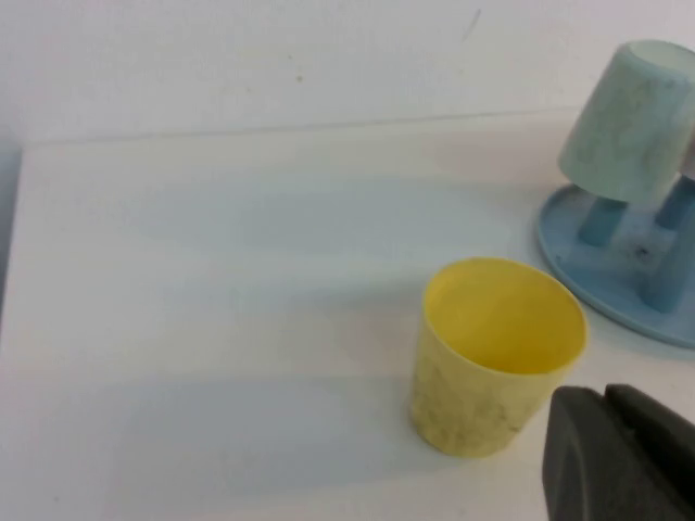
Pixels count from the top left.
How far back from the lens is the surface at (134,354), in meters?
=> 0.403 m, roughly.
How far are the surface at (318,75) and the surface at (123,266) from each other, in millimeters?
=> About 259 mm, straight-line.
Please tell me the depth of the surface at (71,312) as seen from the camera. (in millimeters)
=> Its depth is about 426 mm.
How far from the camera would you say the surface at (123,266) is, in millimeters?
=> About 460 mm from the camera.
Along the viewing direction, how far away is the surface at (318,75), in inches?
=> Roughly 23.6 in.
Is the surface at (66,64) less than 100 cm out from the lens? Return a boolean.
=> true
